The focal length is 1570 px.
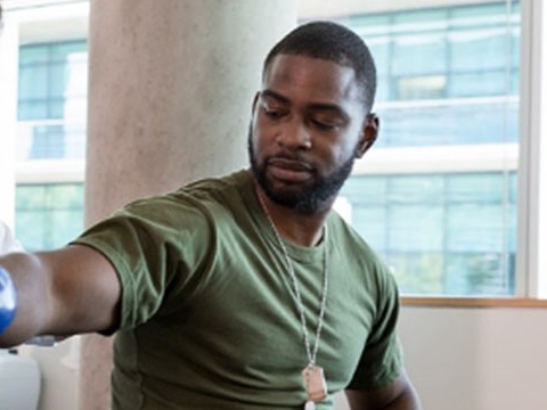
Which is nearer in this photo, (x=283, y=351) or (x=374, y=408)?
(x=283, y=351)

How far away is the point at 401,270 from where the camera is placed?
483 cm

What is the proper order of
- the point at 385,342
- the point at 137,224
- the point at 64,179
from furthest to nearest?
the point at 64,179 → the point at 385,342 → the point at 137,224

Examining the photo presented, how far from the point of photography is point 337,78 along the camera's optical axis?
2057 mm

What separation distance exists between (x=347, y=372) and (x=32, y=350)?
3.41m

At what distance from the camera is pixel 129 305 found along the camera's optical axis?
5.58 feet

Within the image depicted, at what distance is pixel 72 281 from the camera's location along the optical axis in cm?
161

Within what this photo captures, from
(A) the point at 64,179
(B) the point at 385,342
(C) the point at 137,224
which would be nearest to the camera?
(C) the point at 137,224

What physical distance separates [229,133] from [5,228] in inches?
83.8

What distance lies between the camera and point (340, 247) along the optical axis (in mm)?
2146

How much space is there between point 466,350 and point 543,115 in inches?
28.5

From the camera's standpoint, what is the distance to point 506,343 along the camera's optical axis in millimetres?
4296

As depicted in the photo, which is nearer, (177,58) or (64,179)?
(177,58)

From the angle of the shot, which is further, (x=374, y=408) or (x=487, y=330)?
(x=487, y=330)

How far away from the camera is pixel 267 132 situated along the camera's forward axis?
204 centimetres

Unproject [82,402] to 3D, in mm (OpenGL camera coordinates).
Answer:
(-542, -561, -4435)

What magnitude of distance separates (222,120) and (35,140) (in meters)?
1.86

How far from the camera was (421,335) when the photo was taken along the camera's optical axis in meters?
4.46

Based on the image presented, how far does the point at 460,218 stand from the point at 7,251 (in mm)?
2753

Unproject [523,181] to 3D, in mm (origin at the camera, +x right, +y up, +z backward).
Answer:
(721, 67, -4546)

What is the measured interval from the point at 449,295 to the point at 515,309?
0.36 m

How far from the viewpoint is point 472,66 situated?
4699 mm

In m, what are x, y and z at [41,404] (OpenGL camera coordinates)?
(-0.79, -0.68, -5.30)
